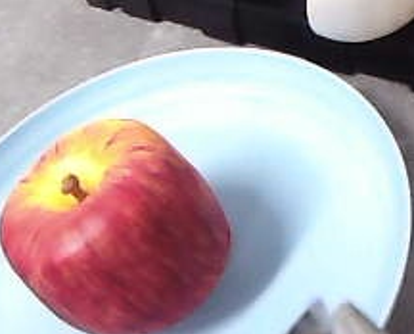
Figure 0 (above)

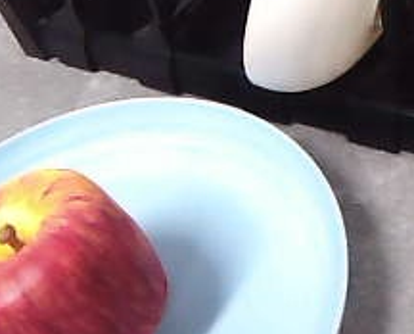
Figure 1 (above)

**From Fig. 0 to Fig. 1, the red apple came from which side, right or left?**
right

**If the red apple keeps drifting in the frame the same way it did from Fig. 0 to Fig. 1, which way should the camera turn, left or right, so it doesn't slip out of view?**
left

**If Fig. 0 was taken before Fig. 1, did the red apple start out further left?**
no

